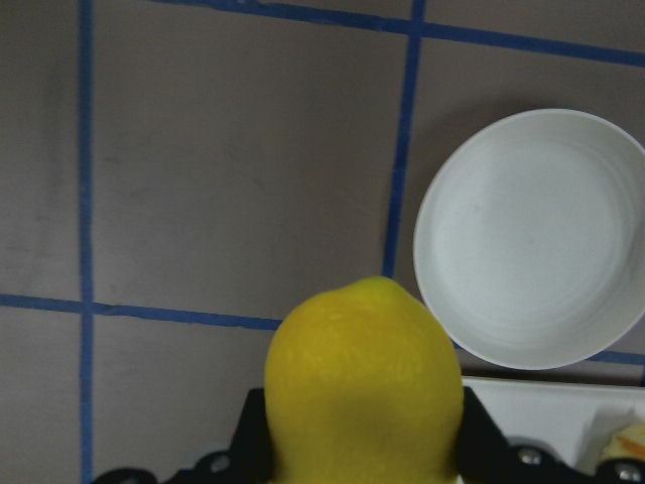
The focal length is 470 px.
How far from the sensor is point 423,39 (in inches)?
13.54

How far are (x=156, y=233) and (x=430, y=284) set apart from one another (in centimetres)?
22.0

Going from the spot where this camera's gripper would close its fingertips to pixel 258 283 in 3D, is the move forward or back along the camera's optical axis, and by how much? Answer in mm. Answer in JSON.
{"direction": "forward", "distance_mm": 217}

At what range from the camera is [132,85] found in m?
0.343

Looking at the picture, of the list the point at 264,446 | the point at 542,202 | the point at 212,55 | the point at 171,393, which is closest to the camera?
the point at 264,446

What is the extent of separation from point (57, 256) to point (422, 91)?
311 millimetres

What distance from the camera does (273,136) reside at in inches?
13.94

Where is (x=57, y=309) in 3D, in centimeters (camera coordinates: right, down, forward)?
(-21.8, 5.7, 37.5)

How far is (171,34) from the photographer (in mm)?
337

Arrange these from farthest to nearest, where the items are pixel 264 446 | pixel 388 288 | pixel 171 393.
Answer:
pixel 171 393 > pixel 388 288 > pixel 264 446

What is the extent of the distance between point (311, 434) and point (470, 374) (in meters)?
0.304

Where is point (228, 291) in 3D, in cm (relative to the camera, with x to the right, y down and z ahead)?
(-8.1, 4.3, 37.7)

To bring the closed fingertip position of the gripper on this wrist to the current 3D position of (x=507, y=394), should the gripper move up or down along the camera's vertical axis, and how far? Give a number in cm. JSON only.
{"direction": "down", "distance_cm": 7.4}

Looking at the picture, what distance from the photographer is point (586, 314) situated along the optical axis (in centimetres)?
38.4

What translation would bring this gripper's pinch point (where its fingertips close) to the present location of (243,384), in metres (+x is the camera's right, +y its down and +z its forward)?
(-0.083, 0.063, 0.234)

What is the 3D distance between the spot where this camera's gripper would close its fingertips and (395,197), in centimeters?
23.1

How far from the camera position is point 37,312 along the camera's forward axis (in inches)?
14.77

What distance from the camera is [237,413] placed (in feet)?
1.306

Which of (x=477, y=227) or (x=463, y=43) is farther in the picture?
(x=477, y=227)

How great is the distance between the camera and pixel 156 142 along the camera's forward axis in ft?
1.155

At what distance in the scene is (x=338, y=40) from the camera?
0.342 meters

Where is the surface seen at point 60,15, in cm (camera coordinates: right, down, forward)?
(-19.2, -16.0, 33.2)

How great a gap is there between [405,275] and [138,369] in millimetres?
235

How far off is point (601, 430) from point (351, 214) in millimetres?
296

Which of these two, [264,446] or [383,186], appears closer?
[264,446]
